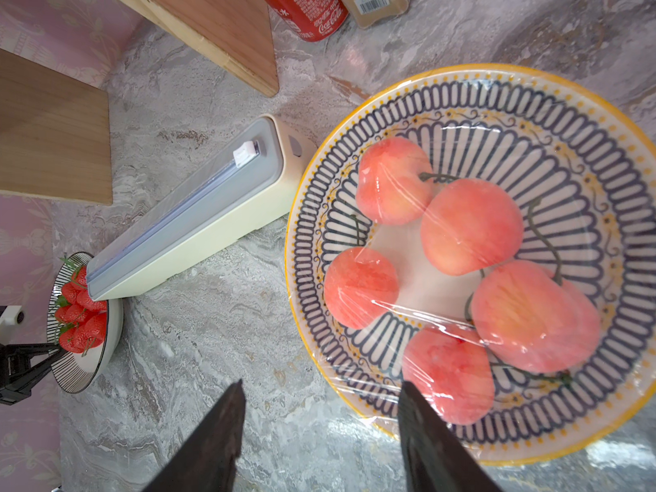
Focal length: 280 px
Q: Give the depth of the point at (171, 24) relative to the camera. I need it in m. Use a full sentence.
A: The camera's distance to the point at (171, 24) comes out to 0.184m.
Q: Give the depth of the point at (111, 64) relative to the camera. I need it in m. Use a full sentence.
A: The camera's distance to the point at (111, 64) comes out to 0.482m.
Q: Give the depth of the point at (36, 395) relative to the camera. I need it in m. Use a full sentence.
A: The camera's distance to the point at (36, 395) comes out to 0.596m.
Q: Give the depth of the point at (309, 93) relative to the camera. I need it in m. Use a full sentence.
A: The camera's distance to the point at (309, 93) comes out to 0.253m.
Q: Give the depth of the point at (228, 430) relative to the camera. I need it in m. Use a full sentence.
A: The camera's distance to the point at (228, 430) comes out to 0.081m.
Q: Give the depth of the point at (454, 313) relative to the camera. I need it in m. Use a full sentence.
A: The camera's distance to the point at (454, 313) comes out to 0.187m.
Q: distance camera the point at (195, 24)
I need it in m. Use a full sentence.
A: Looking through the camera, the point at (195, 24) is about 0.194m away.
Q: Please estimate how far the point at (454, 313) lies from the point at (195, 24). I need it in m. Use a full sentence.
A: The point at (195, 24) lies at a distance from the point at (454, 313) of about 0.263m.
